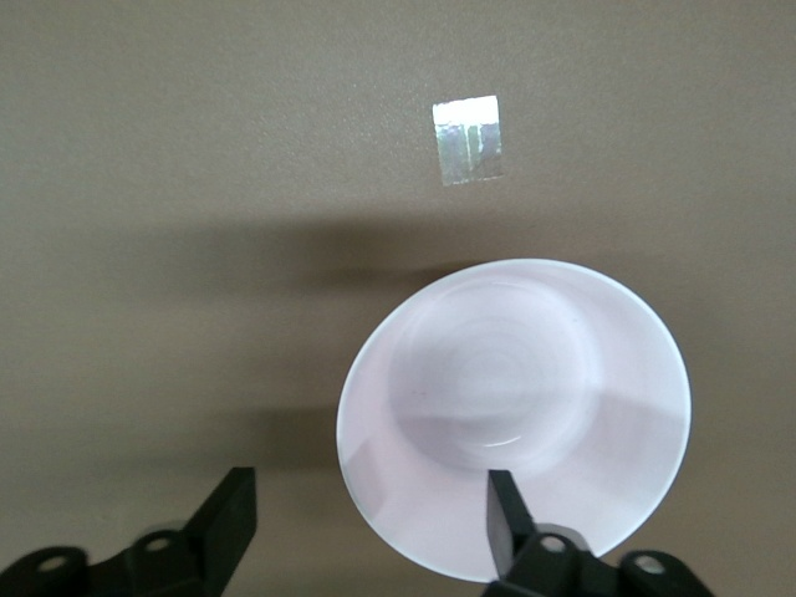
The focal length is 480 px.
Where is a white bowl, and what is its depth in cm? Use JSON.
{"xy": [531, 367], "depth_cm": 20.3}
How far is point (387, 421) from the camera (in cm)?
19.9
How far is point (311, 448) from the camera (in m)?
0.211
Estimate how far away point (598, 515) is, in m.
0.183
